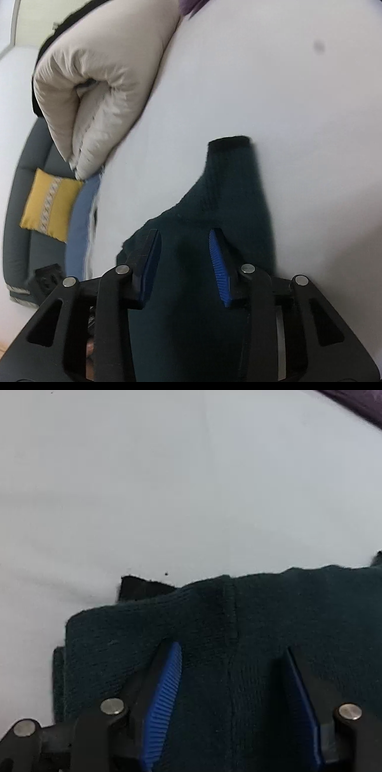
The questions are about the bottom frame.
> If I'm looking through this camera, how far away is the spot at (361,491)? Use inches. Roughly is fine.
12 in
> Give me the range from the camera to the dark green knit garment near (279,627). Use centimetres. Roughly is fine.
14 cm
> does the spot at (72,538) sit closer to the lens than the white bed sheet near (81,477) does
Yes
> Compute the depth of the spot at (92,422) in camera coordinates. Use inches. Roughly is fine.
8 in
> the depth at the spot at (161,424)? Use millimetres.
240 mm
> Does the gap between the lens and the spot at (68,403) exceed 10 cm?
Yes
